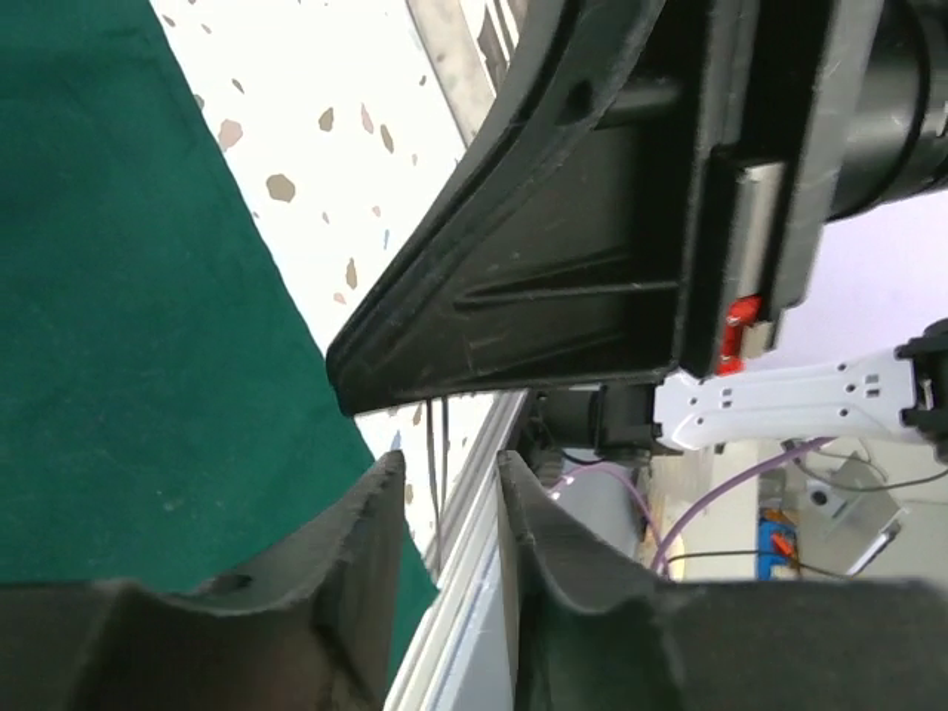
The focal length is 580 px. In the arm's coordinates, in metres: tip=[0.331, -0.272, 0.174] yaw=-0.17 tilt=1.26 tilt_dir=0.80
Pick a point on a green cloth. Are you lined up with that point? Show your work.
Green cloth: at (175, 436)
Going straight down, the gripper lands at: (108, 433)
Offset right in the picture ≈ 0.029 m
Offset up in the picture ≈ -0.003 m
Picture right, in the arm's axes = (cos(yaw), sin(yaw)) = (cos(-0.17), sin(-0.17)) = (0.986, -0.169)
Picture up, in the arm's axes = (-sin(yaw), cos(yaw)) = (0.169, 0.986)
Move = offset right × picture right + offset up × picture up = 0.029 × (0.986, -0.169) + (-0.003) × (0.169, 0.986) = (0.028, -0.008) m
New position = tip + move = (0.331, -0.272) + (0.028, -0.008) = (0.359, -0.280) m
Distance to move = √(0.028² + (-0.008)²) = 0.029 m
Lined up (within 0.02 m)? 0.029 ≥ 0.02, so no
